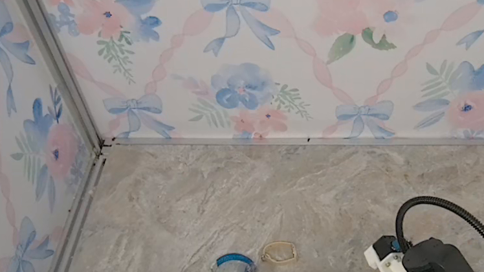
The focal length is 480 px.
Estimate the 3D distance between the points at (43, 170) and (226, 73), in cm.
45.4
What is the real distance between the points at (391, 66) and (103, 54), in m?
0.65
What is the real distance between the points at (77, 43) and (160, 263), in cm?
50.6
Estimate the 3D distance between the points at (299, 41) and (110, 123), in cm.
53.5
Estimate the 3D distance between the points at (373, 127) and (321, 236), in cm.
35.0
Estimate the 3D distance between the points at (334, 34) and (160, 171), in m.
0.52
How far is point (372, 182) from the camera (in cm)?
116.3
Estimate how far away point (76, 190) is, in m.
1.20
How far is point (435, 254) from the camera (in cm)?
57.7
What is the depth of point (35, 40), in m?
0.99
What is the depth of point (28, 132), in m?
0.98
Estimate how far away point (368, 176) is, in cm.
117.8
